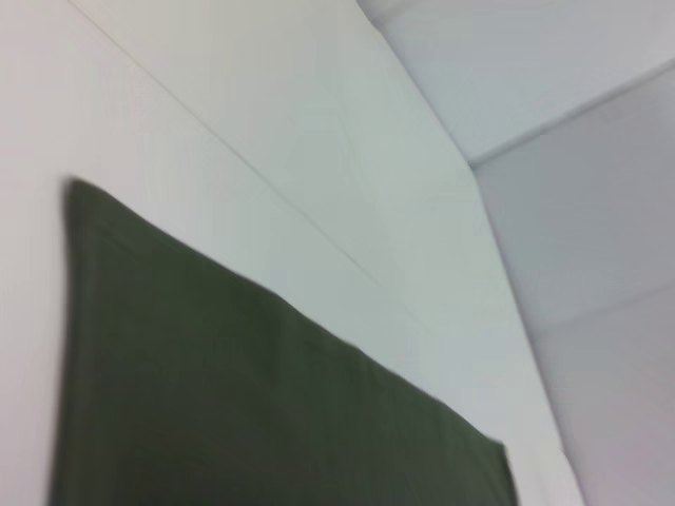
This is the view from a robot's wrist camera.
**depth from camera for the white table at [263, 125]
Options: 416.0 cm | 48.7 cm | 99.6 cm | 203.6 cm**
48.7 cm

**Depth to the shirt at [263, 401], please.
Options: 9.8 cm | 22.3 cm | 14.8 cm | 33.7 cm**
33.7 cm

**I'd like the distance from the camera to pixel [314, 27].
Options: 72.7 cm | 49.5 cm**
72.7 cm

